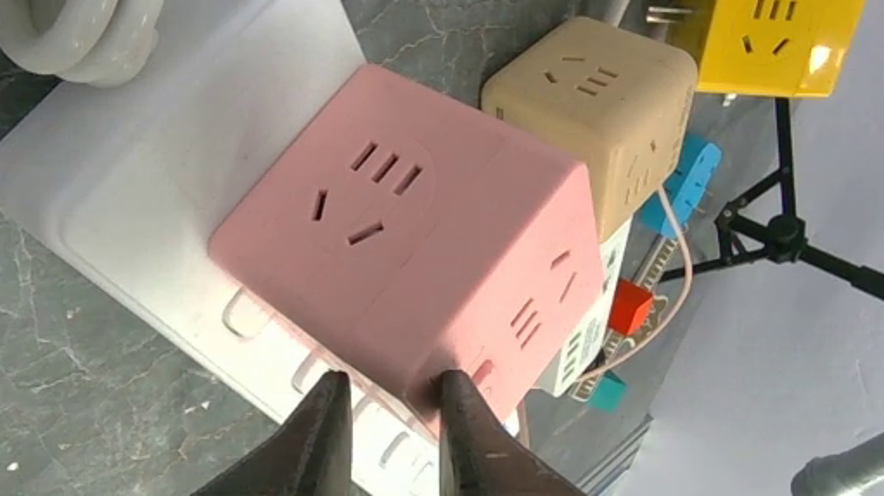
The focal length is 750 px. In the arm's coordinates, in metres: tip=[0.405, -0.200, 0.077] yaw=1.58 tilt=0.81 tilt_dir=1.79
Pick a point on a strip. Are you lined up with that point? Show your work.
Strip: at (154, 163)
Going straight down, the gripper lands at: (388, 379)
Gap right in the picture ≈ -0.014 m
Gap up in the picture ≈ 0.036 m
Picture right, in the arm's axes = (cos(yaw), sin(yaw)) = (cos(1.58), sin(1.58)) = (-0.009, 1.000)
Picture up, in the arm's axes = (-sin(yaw), cos(yaw)) = (-1.000, -0.009)
Move = gap right × picture right + gap up × picture up = -0.014 × (-0.009, 1.000) + 0.036 × (-1.000, -0.009) = (-0.036, -0.014) m
Target = tip + move = (0.405, -0.200) + (-0.036, -0.014) = (0.369, -0.214) m
Length of the move = √((-0.036)² + (-0.014)²) = 0.039 m
Lined up (within 0.02 m)? 0.039 ≥ 0.02, so no
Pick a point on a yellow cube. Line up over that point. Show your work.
Yellow cube: at (768, 7)
Going straight down, the gripper lands at: (388, 379)
Gap right in the picture ≈ 0.245 m
Gap up in the picture ≈ -0.001 m
Picture right, in the arm's axes = (cos(yaw), sin(yaw)) = (cos(1.58), sin(1.58)) = (-0.009, 1.000)
Picture up, in the arm's axes = (-sin(yaw), cos(yaw)) = (-1.000, -0.009)
Move = gap right × picture right + gap up × picture up = 0.245 × (-0.009, 1.000) + (-0.001) × (-1.000, -0.009) = (-0.001, 0.245) m
Target = tip + move = (0.405, -0.200) + (-0.001, 0.245) = (0.404, 0.045) m
Length of the move = √((-0.001)² + 0.245²) = 0.245 m
Lined up before moving (within 0.02 m)? 0.245 ≥ 0.02, so no
